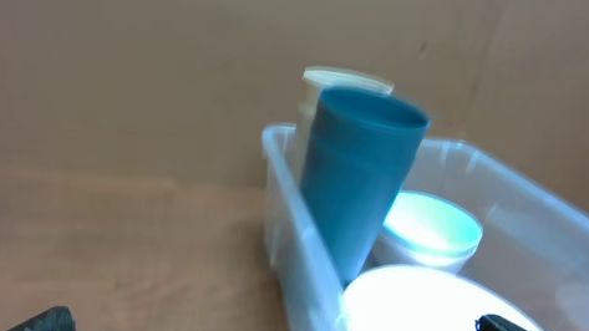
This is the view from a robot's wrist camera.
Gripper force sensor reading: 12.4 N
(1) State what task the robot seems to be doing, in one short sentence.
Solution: It seems to be picking up or putting away cups and dishes in a plastic bin.
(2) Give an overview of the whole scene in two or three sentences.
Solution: A translucent plastic bin sits on the right side of a brown surface, holding a tall blue cup, a cream-colored one behind it, and some whitish round items. A plain tan backdrop fills the area behind, and the left side of the surface is empty. Dark gripper tips show at the bottom corners, and the image is rather blurry.
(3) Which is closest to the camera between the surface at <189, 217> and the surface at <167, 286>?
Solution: The surface at <167, 286>
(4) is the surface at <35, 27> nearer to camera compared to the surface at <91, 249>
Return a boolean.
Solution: False
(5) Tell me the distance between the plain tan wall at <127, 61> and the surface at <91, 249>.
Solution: Roughly 259 millimetres
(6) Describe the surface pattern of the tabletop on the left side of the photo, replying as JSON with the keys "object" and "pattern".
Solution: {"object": "tabletop", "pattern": "blurry, mottled brown with a wood-like look"}
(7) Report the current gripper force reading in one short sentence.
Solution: The gripper force sensor reads 12.4 N.
